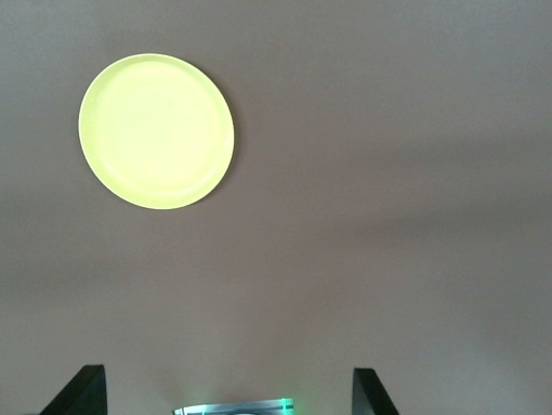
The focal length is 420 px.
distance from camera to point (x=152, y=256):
0.57 meters
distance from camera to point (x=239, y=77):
0.50 meters
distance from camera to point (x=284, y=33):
0.48 meters
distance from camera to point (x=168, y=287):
0.59 meters
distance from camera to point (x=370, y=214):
0.56 meters
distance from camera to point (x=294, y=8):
0.48 meters
